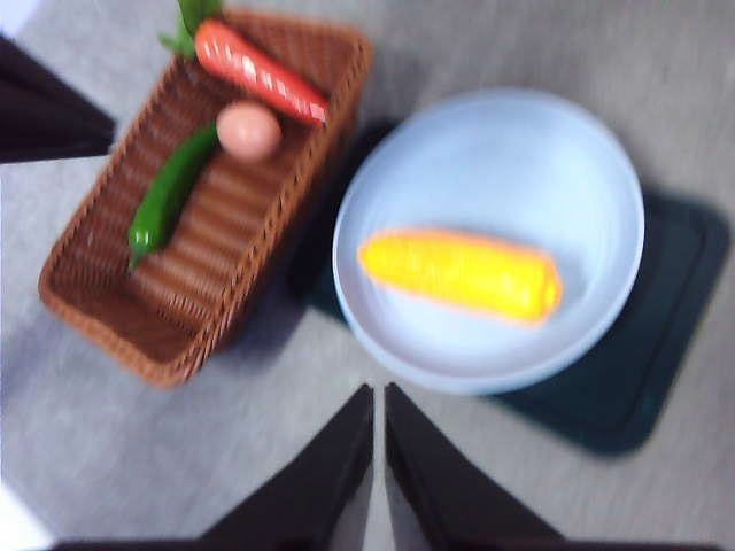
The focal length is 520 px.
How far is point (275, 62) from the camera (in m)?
0.439
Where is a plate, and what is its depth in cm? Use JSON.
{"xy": [507, 149], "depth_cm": 36.9}
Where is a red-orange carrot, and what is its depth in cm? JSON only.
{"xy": [260, 71], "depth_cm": 42.7}
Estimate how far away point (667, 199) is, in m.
0.326
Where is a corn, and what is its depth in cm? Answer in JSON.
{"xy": [459, 271], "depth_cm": 31.3}
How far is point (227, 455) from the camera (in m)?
0.376
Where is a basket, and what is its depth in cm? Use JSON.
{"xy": [230, 230], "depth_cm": 43.6}
